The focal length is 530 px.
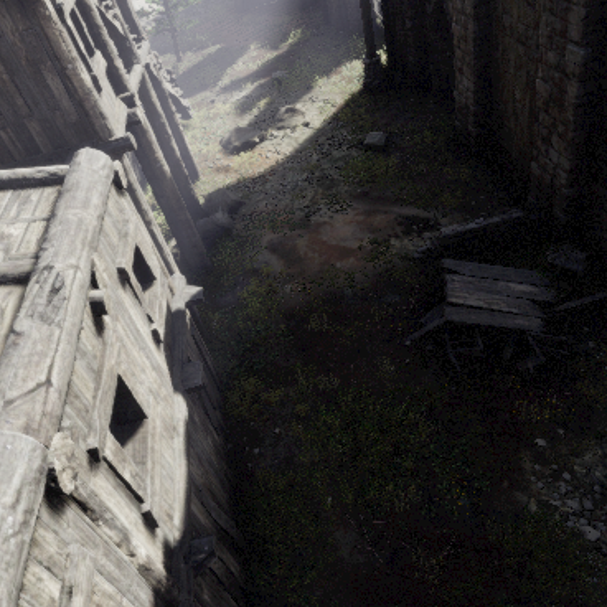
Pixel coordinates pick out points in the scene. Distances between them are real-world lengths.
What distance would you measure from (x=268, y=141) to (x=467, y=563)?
551 inches

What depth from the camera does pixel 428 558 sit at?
8.26 meters

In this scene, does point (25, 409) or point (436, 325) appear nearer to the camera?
point (25, 409)

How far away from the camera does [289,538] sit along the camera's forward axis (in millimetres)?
8551

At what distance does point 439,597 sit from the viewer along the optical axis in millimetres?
7927

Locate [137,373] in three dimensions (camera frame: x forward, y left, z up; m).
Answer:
(6.09, 1.93, -0.78)

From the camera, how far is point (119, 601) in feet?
14.7

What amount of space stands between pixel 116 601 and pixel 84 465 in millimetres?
1013

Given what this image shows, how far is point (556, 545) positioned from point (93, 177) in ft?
25.6

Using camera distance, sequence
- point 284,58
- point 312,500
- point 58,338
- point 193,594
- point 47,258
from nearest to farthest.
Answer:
point 58,338 → point 47,258 → point 193,594 → point 312,500 → point 284,58

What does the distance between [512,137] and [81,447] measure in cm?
1288

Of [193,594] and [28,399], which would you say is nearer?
[28,399]

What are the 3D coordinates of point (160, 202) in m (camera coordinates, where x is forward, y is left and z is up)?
(11.80, 3.35, 2.38)

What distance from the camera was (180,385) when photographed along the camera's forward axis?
742 centimetres

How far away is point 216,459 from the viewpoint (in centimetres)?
860

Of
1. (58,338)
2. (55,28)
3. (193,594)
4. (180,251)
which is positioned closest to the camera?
(58,338)

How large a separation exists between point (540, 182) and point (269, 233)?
21.3 feet

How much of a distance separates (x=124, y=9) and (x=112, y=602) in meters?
13.8

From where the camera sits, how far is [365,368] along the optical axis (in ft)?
35.8

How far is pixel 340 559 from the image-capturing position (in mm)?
8357

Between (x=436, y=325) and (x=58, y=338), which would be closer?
(x=58, y=338)

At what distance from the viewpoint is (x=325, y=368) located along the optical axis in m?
11.0

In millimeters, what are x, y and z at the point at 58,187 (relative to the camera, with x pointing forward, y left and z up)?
(6762, 3390, 1600)
